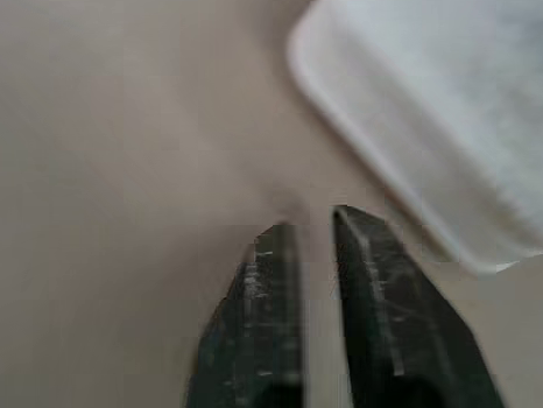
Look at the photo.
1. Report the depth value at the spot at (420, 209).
119 mm
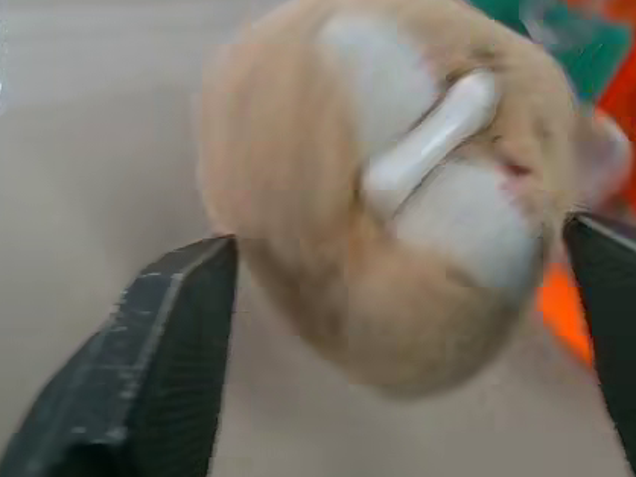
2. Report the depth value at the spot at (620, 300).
84 mm
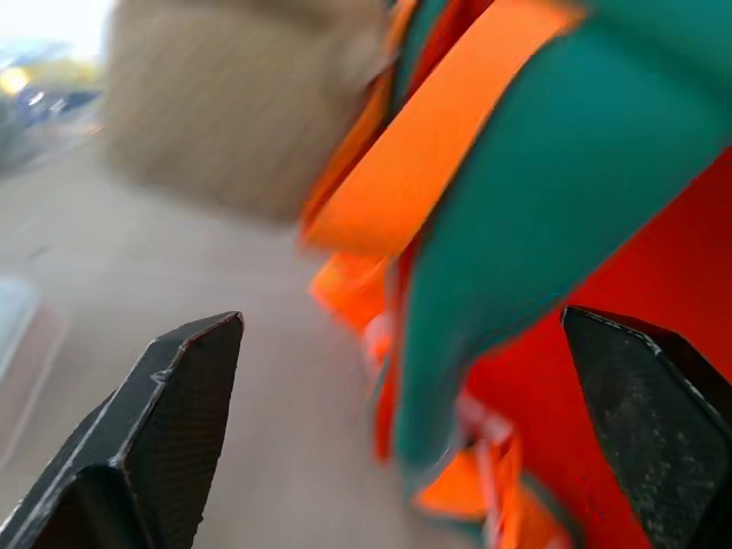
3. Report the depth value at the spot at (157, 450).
62 mm
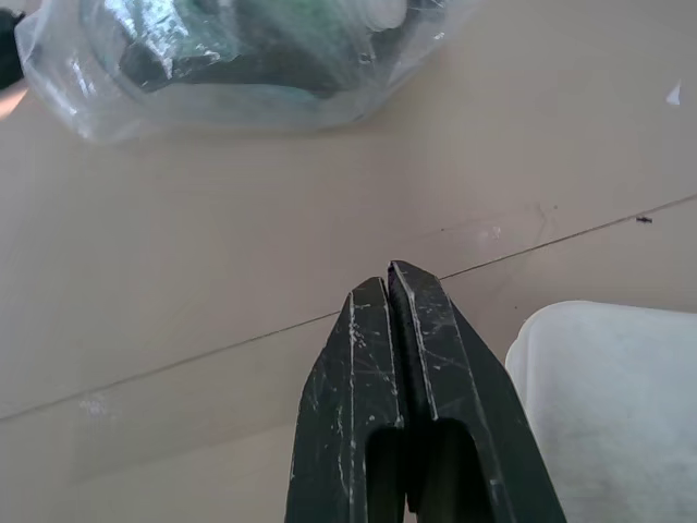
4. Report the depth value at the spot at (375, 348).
68 mm
